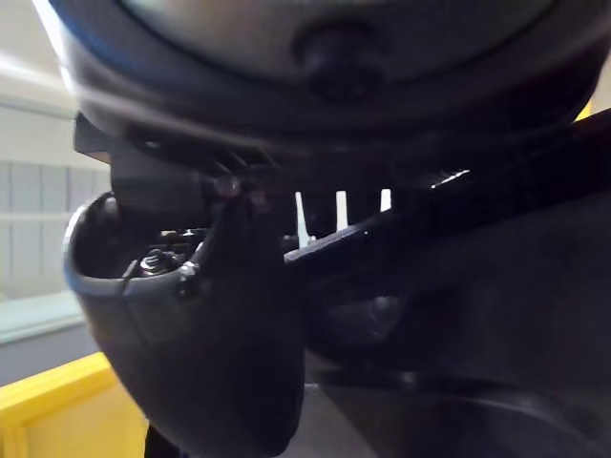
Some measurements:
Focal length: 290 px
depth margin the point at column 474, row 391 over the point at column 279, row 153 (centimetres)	2
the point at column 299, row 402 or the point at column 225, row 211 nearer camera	point at column 225, row 211
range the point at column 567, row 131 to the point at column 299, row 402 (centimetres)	10
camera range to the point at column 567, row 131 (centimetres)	6
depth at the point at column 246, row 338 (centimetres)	7
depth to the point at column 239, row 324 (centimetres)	7
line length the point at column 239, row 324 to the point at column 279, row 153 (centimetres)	4
